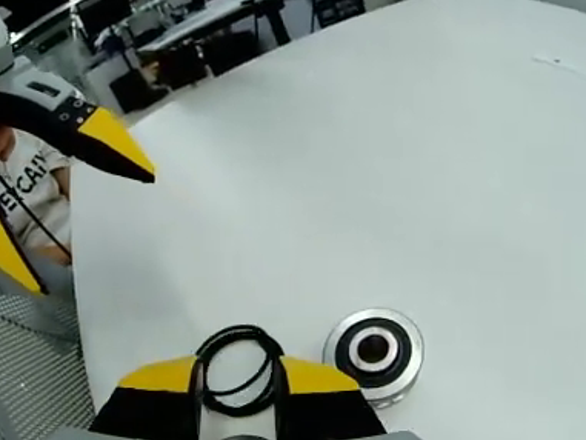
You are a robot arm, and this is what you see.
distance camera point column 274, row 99 approx. 37.7 centimetres
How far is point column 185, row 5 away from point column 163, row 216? approx. 418.0 centimetres
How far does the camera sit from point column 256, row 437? approx. 11.0 centimetres
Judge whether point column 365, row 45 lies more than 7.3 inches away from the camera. yes
